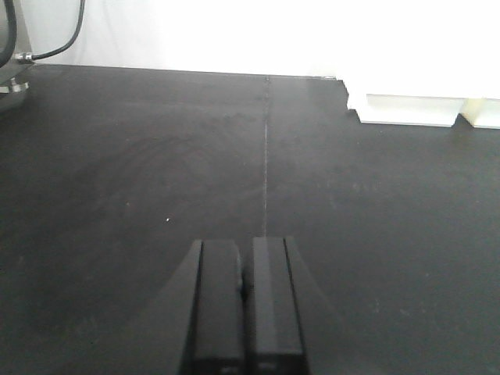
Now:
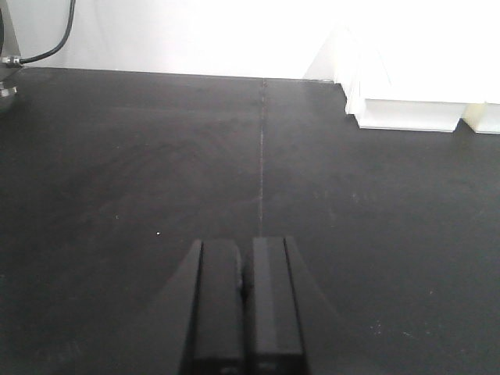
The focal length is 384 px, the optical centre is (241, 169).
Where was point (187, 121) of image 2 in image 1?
[193, 116]
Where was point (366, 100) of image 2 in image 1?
[367, 95]
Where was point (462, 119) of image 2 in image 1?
[460, 114]
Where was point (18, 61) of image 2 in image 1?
[30, 57]
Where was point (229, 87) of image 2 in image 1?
[234, 84]
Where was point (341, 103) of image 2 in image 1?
[343, 99]
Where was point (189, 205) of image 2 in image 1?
[196, 193]
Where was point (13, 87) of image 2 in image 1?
[25, 83]
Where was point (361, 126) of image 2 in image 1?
[362, 120]
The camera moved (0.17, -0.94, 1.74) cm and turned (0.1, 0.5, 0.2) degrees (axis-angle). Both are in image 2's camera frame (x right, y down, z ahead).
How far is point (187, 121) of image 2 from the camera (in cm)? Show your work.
Same point in image 1: (193, 116)
Lens distortion: small
Corrected for the turn = (193, 116) rotated by (-0.1, -0.5, -0.2) degrees = (189, 117)
Disparity in y = 117 - 121 = -4 px, too small to triangulate
Estimated depth ≈ 55.6 cm
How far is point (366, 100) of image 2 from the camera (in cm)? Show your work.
Same point in image 1: (367, 95)
Lens distortion: small
Corrected for the turn = (367, 95) rotated by (-0.1, -0.5, -0.2) degrees = (363, 95)
Disparity in y = 95 - 100 = -5 px, too small to triangulate
Estimated depth ≈ 51.1 cm
